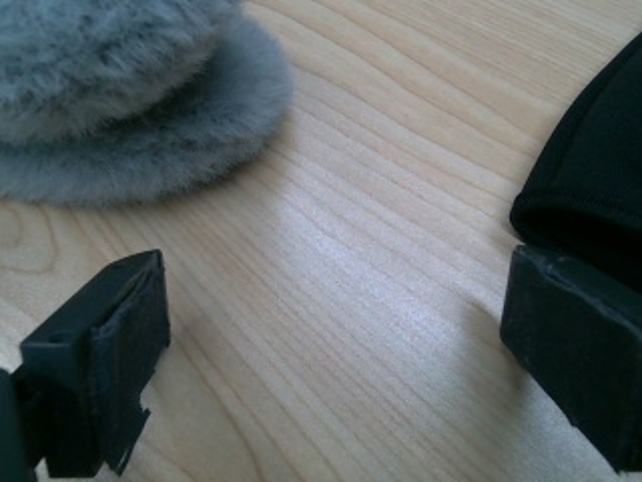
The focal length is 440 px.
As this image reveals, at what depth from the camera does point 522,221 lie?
0.389 ft

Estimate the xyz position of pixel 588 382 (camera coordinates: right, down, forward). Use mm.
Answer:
(42, 22, 71)

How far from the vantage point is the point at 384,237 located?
0.117m

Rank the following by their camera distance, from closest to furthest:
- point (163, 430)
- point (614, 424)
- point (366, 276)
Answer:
point (614, 424), point (163, 430), point (366, 276)

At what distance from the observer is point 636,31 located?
0.165 meters

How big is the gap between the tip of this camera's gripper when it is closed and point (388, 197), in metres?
0.029

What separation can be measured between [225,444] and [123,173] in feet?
0.238

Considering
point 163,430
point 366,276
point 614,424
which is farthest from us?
point 366,276

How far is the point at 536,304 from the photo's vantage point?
0.082m

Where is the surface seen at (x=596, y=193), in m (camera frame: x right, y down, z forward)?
(0.069, -0.012, 0.113)

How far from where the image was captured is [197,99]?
118 mm

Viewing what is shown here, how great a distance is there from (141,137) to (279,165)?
0.039m

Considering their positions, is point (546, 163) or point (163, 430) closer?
point (163, 430)

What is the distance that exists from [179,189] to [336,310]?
54mm

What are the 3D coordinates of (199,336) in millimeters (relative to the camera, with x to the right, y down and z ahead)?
(-29, 23, 101)

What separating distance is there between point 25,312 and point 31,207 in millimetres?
31

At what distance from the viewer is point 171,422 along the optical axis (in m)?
0.092

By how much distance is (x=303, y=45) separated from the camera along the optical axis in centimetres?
15.4

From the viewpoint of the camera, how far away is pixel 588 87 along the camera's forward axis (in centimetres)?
14.5

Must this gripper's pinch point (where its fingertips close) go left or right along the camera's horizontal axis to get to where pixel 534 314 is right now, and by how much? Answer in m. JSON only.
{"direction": "right", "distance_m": 0.037}

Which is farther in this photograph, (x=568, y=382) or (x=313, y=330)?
(x=313, y=330)

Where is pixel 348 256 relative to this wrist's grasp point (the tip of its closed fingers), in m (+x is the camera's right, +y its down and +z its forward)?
(0.005, -0.005, 0.002)

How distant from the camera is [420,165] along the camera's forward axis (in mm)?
130

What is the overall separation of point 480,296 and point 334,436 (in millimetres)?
50

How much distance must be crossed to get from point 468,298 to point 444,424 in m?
0.031

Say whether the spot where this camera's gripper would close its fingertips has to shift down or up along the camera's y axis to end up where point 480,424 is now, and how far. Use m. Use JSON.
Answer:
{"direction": "down", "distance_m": 0.032}
